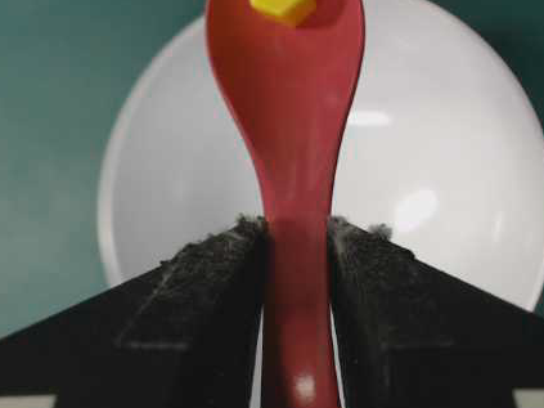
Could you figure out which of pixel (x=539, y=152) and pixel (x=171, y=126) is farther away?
Pixel (x=171, y=126), I'd say.
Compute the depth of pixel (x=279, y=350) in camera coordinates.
I'd estimate 6.2 inches.
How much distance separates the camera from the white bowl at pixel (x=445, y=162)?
11.9 inches from the camera.
